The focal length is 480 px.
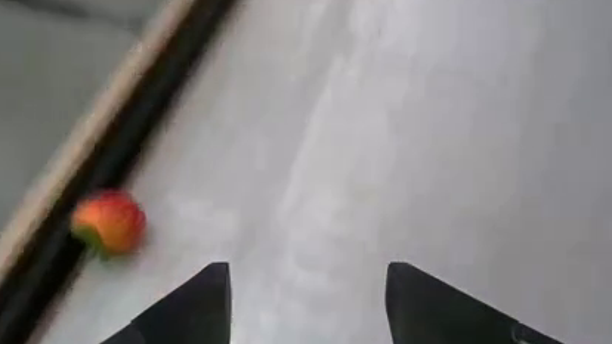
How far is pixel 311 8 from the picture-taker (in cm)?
34.5

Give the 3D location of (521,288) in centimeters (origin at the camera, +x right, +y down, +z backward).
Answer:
(10.5, 5.8, -23.9)

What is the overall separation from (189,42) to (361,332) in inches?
8.00

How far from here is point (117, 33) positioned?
5.100 feet

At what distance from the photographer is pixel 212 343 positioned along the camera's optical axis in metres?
0.082

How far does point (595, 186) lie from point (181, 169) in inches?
9.01

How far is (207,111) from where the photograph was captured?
0.952 ft

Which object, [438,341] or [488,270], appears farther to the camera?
[488,270]

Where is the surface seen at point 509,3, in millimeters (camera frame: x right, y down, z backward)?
(141, -118, -356)

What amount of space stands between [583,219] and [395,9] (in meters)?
0.183

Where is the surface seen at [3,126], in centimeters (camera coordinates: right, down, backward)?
(-88.9, -13.6, -133.9)

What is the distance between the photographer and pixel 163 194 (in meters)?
0.257

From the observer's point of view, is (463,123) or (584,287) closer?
(584,287)

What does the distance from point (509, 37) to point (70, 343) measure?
32.4cm

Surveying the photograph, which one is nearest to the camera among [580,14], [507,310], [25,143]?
[507,310]

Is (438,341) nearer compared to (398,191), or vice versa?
(438,341)

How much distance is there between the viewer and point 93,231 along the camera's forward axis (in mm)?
217

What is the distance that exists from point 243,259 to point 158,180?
6.8 centimetres

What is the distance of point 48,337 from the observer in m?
0.211

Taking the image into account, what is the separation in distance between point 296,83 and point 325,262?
12.1 cm

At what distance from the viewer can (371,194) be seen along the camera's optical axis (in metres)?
0.264

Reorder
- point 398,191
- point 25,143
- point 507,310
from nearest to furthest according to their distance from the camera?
point 507,310, point 398,191, point 25,143

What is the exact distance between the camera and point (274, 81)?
0.306 meters
